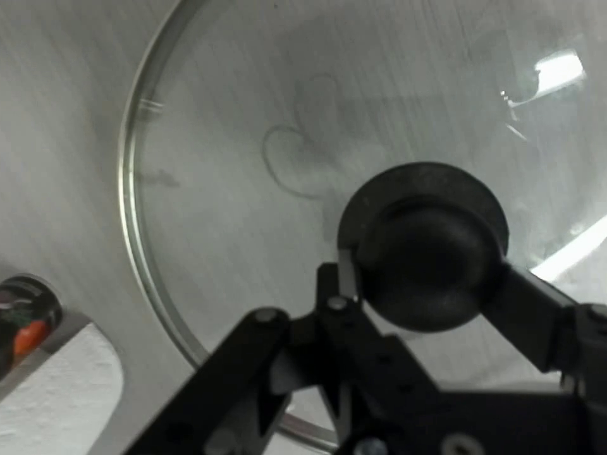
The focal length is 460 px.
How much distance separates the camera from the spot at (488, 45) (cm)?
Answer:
Roughly 20.3 centimetres.
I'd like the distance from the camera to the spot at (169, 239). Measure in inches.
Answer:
Looks like 10.3 inches.
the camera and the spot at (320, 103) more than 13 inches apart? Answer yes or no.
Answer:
no
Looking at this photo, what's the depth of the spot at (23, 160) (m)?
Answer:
About 0.258 metres.
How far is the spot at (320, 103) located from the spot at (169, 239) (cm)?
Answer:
11.3 centimetres
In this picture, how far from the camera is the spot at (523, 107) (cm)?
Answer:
Depth: 21.0 centimetres.
